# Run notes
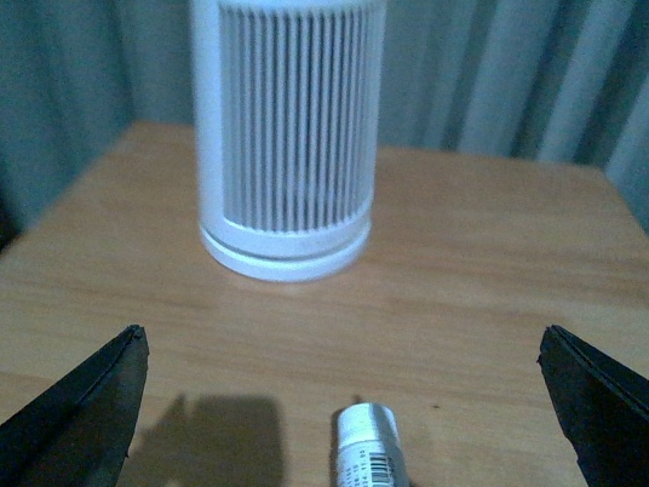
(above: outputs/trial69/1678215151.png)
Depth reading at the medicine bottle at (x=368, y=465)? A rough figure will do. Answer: 20 centimeters
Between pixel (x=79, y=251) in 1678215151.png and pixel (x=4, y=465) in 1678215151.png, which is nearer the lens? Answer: pixel (x=4, y=465) in 1678215151.png
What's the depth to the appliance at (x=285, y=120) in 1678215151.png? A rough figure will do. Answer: 26 centimeters
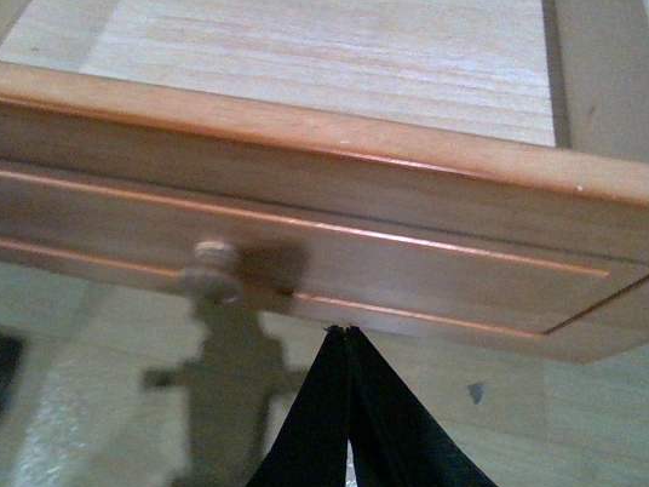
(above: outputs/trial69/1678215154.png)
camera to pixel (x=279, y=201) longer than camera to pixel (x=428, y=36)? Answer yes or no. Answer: no
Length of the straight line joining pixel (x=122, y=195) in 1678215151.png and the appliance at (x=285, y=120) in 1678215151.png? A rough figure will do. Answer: 19 centimeters
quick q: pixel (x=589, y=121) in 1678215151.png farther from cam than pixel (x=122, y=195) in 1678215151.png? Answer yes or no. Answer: yes
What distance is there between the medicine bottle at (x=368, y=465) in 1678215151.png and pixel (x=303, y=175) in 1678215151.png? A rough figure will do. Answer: 15 centimeters
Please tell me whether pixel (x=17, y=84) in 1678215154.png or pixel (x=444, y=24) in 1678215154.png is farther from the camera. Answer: pixel (x=444, y=24) in 1678215154.png
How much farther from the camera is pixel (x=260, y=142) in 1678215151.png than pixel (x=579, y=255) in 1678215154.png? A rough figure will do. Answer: 14 centimeters
